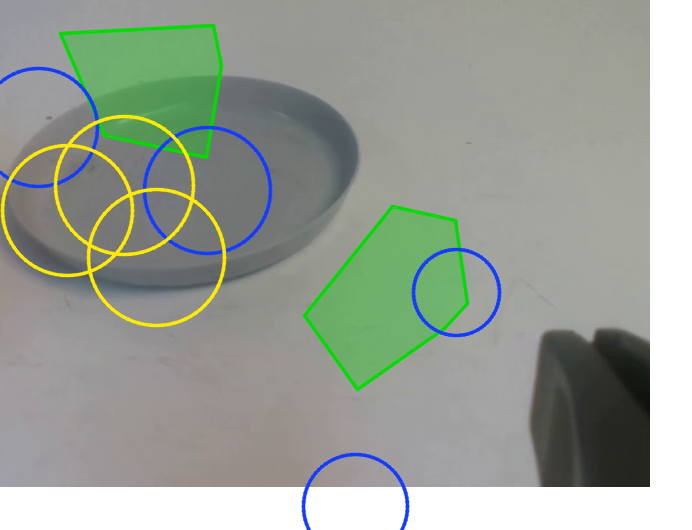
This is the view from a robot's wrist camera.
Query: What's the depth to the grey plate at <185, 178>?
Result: 40.0 cm from the camera.
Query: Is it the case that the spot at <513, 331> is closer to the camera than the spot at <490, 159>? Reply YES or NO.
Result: YES
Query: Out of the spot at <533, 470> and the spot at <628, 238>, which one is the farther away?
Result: The spot at <628, 238> is further.
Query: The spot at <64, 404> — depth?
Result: The spot at <64, 404> sits about 28.5 cm away.
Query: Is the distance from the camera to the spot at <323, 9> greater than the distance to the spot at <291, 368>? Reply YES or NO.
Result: YES
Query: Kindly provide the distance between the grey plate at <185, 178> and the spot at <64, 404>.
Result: 15.7 cm or so.
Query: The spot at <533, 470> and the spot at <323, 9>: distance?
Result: About 43.3 cm.
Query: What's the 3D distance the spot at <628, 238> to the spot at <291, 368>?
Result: About 19.0 cm, straight-line.
